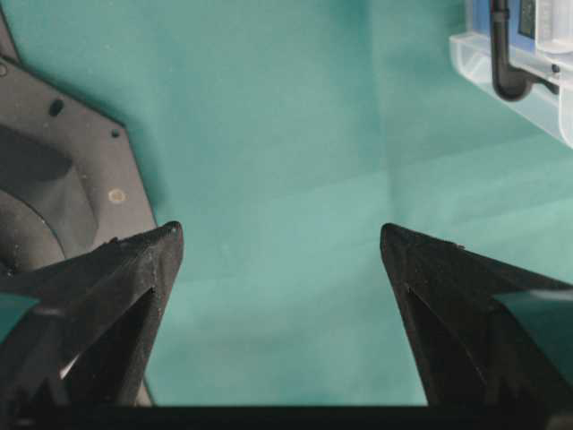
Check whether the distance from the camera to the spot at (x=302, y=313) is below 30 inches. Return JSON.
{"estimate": true}
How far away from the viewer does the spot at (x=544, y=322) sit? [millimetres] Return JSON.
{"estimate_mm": 91}
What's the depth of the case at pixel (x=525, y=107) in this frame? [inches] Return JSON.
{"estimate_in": 12.8}
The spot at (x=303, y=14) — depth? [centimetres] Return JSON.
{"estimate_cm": 39.0}
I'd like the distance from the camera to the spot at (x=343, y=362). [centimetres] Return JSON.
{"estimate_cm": 53.0}
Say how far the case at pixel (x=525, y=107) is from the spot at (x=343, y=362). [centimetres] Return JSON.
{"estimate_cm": 29.8}
